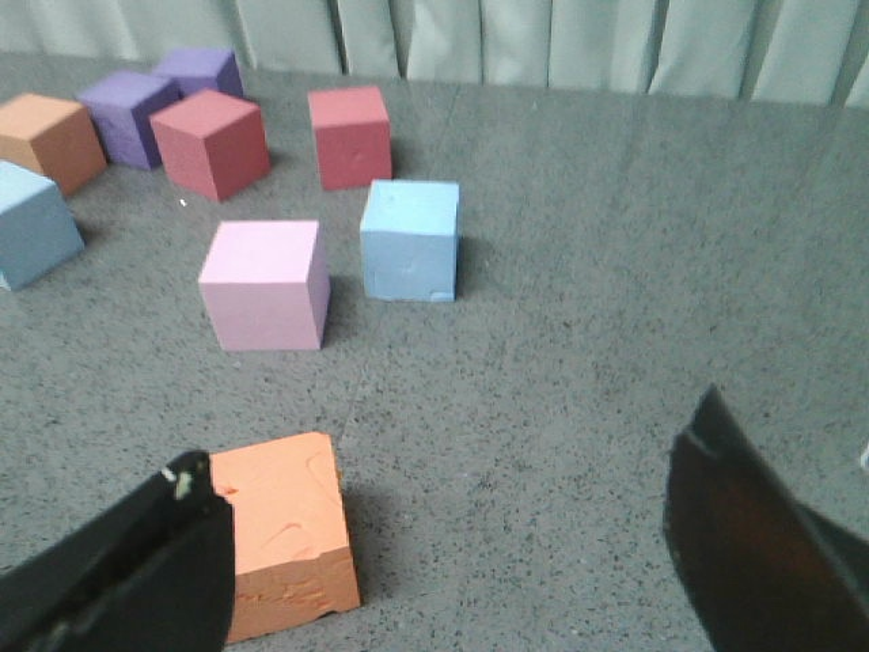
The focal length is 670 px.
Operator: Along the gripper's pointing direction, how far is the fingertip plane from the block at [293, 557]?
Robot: Roughly 11.7 centimeters.
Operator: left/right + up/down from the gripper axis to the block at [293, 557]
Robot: Shift 5.8 centimeters to the left and 11.4 centimeters down.
